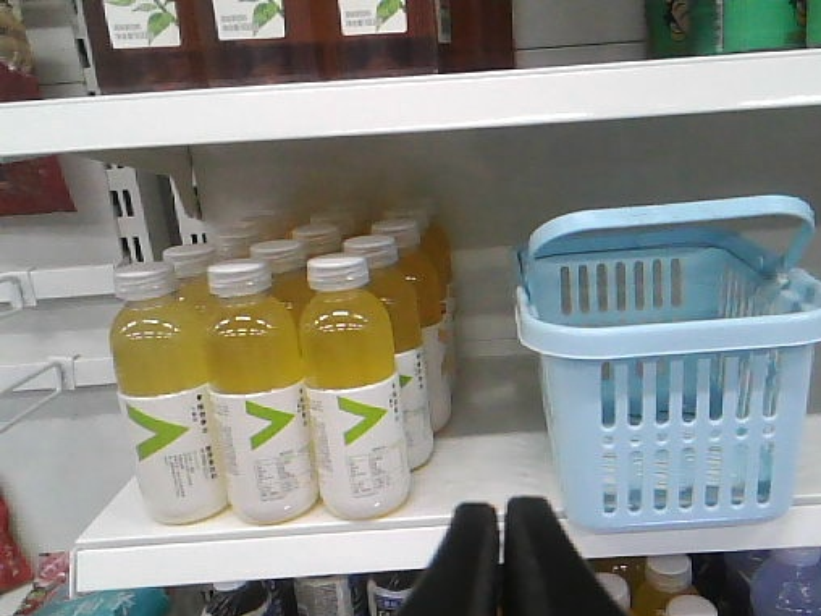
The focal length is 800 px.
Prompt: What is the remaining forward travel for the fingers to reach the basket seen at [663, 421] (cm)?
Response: 34.2

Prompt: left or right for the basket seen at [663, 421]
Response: right

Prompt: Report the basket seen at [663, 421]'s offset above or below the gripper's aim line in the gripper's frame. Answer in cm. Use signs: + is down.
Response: 14.7

